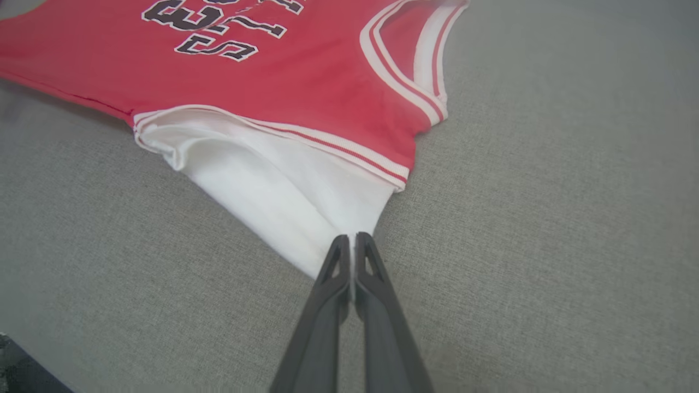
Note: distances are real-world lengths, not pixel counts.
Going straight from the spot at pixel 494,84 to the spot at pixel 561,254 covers 13.4 centimeters.
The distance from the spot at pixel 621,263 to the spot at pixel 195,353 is 25.3 centimeters.
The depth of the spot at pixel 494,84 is 20.5 centimeters.
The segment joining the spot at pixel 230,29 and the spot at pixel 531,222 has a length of 26.3 centimeters.
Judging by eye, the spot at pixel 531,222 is 16.2 centimeters from the camera.
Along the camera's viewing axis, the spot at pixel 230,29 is 21.3 centimeters out.
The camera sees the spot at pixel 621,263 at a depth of 15.2 centimeters.
